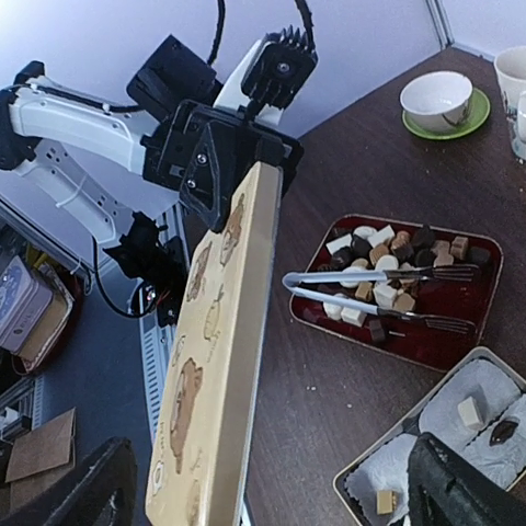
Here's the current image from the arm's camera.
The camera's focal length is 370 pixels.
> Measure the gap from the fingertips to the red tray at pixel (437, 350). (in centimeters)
About 32.6 centimeters from the red tray at pixel (437, 350).
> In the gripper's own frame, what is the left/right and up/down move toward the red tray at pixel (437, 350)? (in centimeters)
In the gripper's own frame, pointing the fingers straight at the red tray at pixel (437, 350) calls for a shift of 18.2 centimeters to the right and 14.4 centimeters down.
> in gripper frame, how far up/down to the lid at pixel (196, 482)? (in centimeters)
The gripper's vertical error to the lid at pixel (196, 482), expressed in its own frame, is 3.9 centimeters down.
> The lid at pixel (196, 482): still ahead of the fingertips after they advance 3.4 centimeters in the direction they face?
No
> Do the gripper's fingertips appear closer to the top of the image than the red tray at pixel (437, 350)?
No.
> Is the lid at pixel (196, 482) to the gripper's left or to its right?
Going by the photo, left.
